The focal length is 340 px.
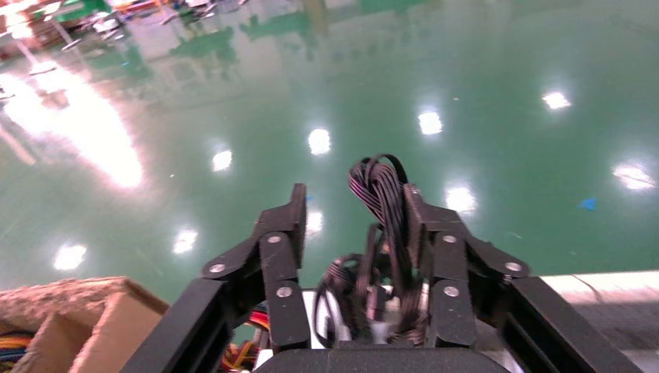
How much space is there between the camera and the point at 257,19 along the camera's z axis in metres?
5.310

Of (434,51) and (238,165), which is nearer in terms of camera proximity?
(238,165)

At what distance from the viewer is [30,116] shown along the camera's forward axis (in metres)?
4.023

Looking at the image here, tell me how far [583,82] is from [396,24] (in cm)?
219.6

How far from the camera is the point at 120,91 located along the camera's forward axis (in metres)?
4.085

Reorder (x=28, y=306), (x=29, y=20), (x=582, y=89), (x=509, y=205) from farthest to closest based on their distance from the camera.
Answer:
(x=29, y=20)
(x=582, y=89)
(x=509, y=205)
(x=28, y=306)

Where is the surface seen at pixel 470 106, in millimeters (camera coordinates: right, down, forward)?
(954, -573, 2325)

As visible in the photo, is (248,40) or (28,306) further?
(248,40)

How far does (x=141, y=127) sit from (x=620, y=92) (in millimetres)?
3785

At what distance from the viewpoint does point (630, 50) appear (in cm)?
244.5

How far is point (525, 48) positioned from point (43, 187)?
13.452ft

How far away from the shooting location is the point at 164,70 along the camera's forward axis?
14.167 feet

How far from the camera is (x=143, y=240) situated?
2011 millimetres

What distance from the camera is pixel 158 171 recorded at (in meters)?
2.549

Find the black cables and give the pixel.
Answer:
[381, 183]

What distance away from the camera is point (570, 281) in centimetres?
36.8

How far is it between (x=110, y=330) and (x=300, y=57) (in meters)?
3.716

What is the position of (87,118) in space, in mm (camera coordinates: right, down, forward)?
(-2647, -774, 3634)
